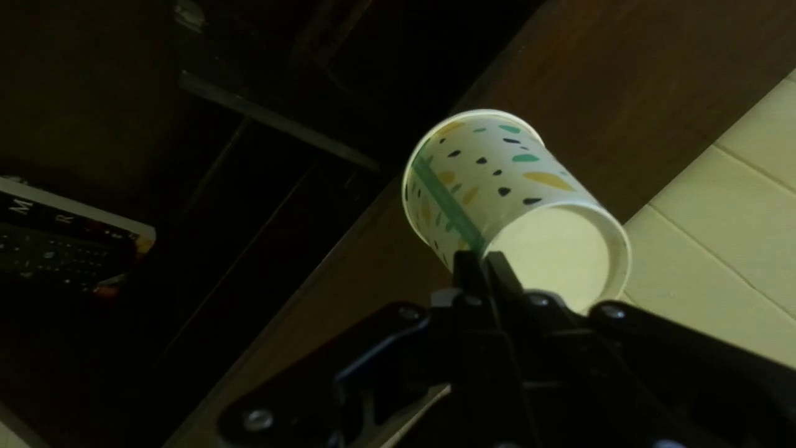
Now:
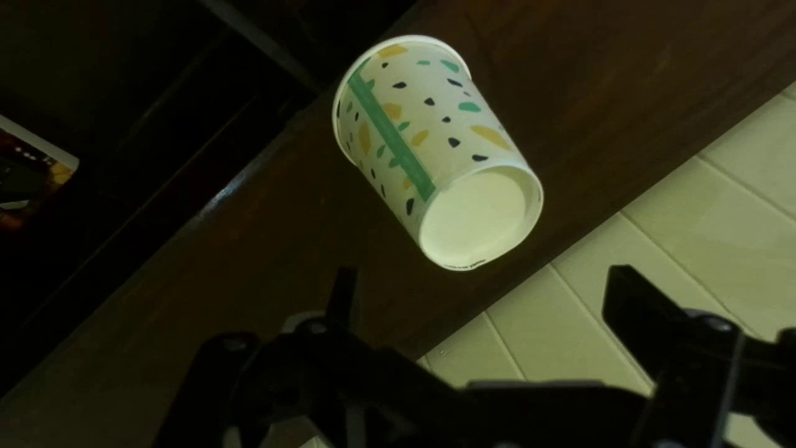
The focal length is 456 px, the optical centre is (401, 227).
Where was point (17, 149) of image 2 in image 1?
[106, 232]
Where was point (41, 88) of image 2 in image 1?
[114, 175]
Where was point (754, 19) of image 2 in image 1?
[754, 29]
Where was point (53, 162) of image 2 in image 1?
[136, 236]
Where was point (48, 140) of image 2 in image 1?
[126, 216]
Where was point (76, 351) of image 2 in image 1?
[214, 407]
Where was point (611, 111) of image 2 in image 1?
[633, 131]
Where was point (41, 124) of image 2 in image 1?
[118, 204]
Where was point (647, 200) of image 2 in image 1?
[670, 188]
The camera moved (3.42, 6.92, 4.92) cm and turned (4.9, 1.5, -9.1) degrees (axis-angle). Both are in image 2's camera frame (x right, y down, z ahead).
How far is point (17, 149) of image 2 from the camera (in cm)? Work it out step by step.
Match in image 1: (106, 232)
Lens distortion: small
With the camera's turn undone = (106, 232) rotated by (-4.9, -1.5, 9.1) degrees = (89, 223)
Shift in y = 223 − 149 = 74 px
Pixels from centre = 223 − 227 = -4 px
Depth = (focal length × move down − pixels from centre × move ahead) / shift = (456 × 6.92 − (-4) × 4.92) / 74 = (3155.52 − (-19.68)) / 74 = 3175.2 / 74 = 42.9 cm
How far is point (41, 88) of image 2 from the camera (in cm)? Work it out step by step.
Match in image 1: (114, 175)
Lens distortion: small
With the camera's turn undone = (114, 175) rotated by (-4.9, -1.5, 9.1) degrees = (109, 168)
Shift in y = 168 − 88 = 80 px
Pixels from centre = 168 − 227 = -59 px
Depth = (focal length × move down − pixels from centre × move ahead) / shift = (456 × 6.92 − (-59) × 4.92) / 80 = (3155.52 − (-290.28)) / 80 = 3445.8 / 80 = 43.1 cm
